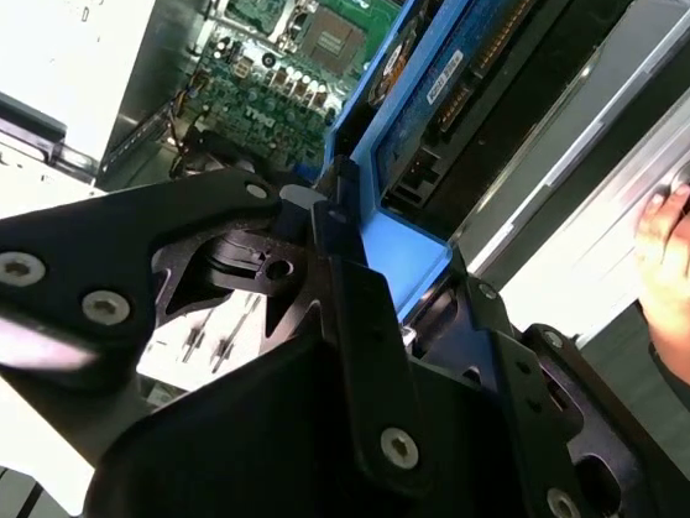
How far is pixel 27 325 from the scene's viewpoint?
6.2 cm

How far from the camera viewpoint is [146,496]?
0.054m

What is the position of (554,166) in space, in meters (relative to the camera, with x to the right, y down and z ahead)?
(0.122, -0.054, 0.280)

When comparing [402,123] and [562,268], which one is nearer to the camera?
[402,123]

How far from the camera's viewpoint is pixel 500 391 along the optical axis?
0.294ft

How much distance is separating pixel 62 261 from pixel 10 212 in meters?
0.279

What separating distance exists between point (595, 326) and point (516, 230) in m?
0.342

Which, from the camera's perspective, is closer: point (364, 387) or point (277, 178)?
point (364, 387)

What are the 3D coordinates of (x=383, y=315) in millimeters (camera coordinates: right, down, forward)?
(7, 10, 89)

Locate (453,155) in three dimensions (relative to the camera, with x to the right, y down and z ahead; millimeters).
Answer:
(29, -28, 129)

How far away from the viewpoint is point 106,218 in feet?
0.270

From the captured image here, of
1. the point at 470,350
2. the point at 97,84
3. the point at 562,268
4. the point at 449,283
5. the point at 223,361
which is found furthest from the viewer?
the point at 223,361

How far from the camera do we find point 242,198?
0.105 meters

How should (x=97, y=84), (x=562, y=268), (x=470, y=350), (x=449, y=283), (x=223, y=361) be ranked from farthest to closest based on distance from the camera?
(x=223, y=361)
(x=562, y=268)
(x=97, y=84)
(x=449, y=283)
(x=470, y=350)

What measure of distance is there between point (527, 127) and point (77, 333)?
0.110 metres

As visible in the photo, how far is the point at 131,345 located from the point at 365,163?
10.3cm

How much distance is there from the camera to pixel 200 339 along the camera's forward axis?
1.872ft

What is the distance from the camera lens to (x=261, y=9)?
36.4 cm

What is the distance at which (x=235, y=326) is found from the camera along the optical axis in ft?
1.850

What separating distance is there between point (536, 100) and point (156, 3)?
21.3 centimetres

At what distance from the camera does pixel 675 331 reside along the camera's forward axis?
529 mm

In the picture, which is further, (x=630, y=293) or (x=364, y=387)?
(x=630, y=293)

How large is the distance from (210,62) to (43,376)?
1.230 ft
